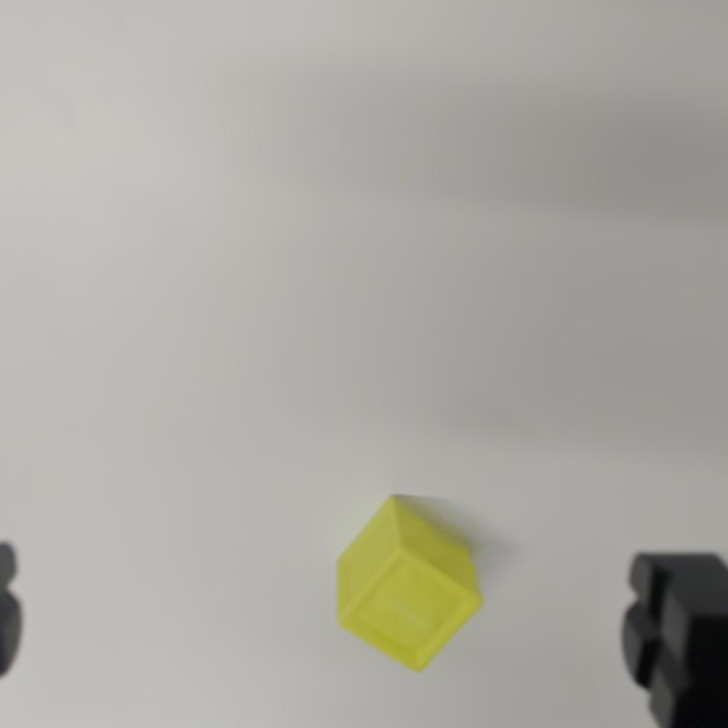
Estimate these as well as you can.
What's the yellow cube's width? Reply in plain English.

72 millimeters or so.

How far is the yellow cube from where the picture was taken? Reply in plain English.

It's about 396 millimeters away.

